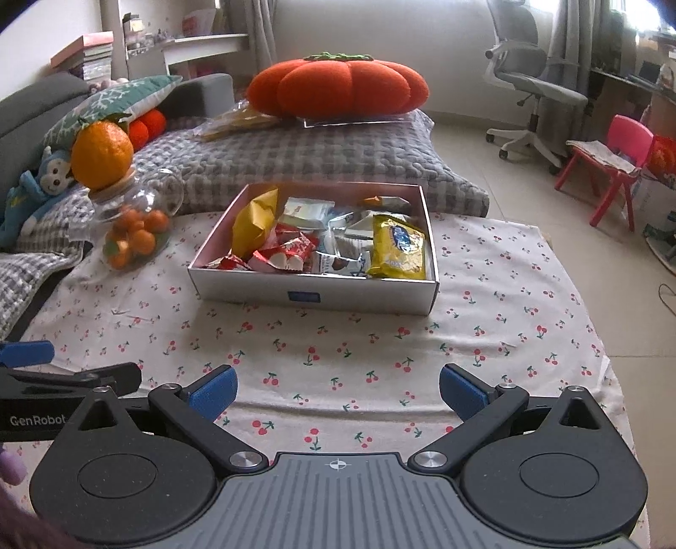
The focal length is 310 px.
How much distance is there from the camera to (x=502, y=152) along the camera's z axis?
1440 mm

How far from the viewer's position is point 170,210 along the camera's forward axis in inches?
17.84

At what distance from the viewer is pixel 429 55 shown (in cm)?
159.1

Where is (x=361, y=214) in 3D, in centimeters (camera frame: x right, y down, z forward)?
(2.9, -10.0, 39.9)

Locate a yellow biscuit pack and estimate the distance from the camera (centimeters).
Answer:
(397, 246), 30.2 centimeters

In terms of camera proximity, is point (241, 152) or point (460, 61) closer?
point (241, 152)

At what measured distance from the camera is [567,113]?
1.339 meters

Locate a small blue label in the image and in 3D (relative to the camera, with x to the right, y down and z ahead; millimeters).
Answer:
(302,297), at (-36, 6, 306)

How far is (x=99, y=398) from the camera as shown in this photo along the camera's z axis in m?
0.067

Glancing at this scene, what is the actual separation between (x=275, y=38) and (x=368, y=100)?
1847 millimetres

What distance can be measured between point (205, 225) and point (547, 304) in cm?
47.7

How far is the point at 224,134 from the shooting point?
558 mm

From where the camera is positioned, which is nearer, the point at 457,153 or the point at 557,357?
the point at 557,357

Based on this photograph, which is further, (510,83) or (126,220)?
(510,83)

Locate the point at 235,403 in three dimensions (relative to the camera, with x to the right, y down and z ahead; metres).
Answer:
(-0.087, 0.094, 0.243)

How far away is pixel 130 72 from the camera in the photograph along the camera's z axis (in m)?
0.986

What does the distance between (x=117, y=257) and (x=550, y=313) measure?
1.874 feet

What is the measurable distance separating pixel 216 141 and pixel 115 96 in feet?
1.202

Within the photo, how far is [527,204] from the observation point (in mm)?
1109

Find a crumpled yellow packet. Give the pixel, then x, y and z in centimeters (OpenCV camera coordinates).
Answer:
(253,221), at (-9.5, -7.8, 33.7)
